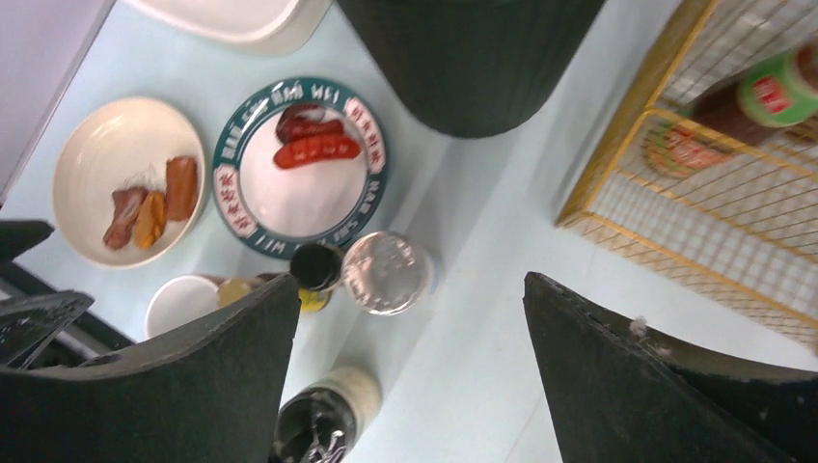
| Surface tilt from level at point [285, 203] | 2° |
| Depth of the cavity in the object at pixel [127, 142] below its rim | 2 centimeters |
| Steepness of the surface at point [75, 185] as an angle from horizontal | 32° |
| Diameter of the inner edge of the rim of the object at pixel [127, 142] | 18 centimeters |
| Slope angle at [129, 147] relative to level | 4° |
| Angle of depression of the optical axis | 78° |
